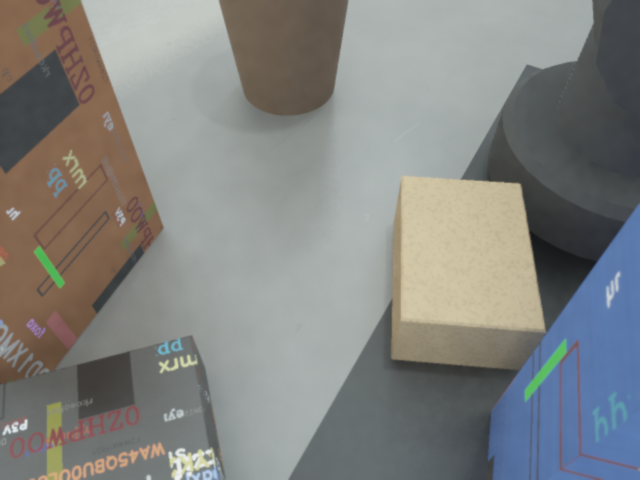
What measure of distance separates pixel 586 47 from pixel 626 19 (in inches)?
2.12

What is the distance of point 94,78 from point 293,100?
0.412ft

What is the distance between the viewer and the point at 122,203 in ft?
0.706

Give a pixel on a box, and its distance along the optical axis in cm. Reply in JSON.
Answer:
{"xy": [463, 275], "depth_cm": 19.8}

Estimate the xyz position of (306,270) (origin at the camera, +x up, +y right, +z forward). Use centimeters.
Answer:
(-1.3, -0.6, 23.8)

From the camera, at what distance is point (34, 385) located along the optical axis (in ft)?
0.580

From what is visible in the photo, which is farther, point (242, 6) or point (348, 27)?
point (348, 27)

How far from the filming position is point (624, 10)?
162mm

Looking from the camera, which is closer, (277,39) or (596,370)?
(596,370)

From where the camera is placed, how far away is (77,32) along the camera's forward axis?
0.544 feet

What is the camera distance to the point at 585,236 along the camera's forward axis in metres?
0.228

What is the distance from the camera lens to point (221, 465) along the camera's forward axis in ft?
0.598

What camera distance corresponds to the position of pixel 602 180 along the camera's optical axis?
0.221m

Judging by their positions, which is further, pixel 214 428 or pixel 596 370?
pixel 214 428

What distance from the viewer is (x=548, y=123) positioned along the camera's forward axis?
0.792 ft

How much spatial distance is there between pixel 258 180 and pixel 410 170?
0.245ft

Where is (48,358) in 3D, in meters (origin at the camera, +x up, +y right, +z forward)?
(-0.044, -0.100, 0.204)

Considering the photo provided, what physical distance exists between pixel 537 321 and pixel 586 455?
8.0 cm
